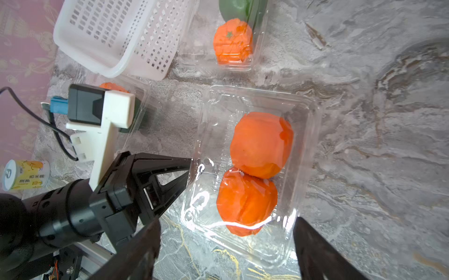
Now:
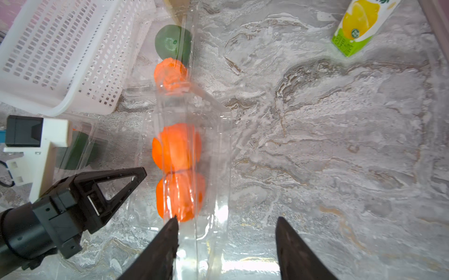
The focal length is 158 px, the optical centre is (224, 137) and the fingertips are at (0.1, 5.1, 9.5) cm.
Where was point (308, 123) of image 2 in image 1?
[423, 135]
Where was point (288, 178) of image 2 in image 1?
[372, 203]
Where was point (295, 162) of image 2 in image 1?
[388, 185]
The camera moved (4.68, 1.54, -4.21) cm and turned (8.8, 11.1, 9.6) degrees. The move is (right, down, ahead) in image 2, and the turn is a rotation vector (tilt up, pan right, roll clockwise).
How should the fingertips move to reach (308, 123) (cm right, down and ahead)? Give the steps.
In image 1: (423, 135)
Lens distortion: small
Without the rotation = (423, 135) rotated by (-8.8, -11.1, -9.6) degrees = (358, 133)
Parallax in x = 358 − 308 = 50 px
Pixels from centre = 358 − 224 = 134 px
Depth = (focal length × move right − pixels from centre × move ahead) ÷ parallax = (158 × 4.68 − 134 × (-4.21)) ÷ 50 = (739.44 − (-564.14)) ÷ 50 = 1303.58 ÷ 50 = 26.1 cm
Right of the camera ≈ 13.9 cm
Down from the camera ≈ -2.1 cm
From the fingertips = (right, down, depth) − fingertips = (13.9, -2.1, 26.1) − (0.1, 5.1, 9.5) = (13.8, -7.2, 16.6) cm
Between the fingers? no
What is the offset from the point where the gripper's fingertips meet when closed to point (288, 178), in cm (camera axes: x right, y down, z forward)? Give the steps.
In image 1: (372, 203)
Lens distortion: small
Without the rotation = (372, 203) rotated by (-8.8, -11.1, -9.6) degrees = (339, 199)
Parallax in x = 339 − 288 = 51 px
Pixels from centre = 339 − 224 = 115 px
Depth = (focal length × move right − pixels from centre × move ahead) ÷ parallax = (158 × 4.68 − 115 × (-4.21)) ÷ 51 = (739.44 − (-484.15)) ÷ 51 = 1223.59 ÷ 51 = 24.0 cm
Right of the camera ≈ 9.8 cm
Down from the camera ≈ 5.8 cm
From the fingertips = (right, down, depth) − fingertips = (9.8, 5.8, 24.0) − (0.1, 5.1, 9.5) = (9.7, 0.7, 14.5) cm
Between the fingers? no
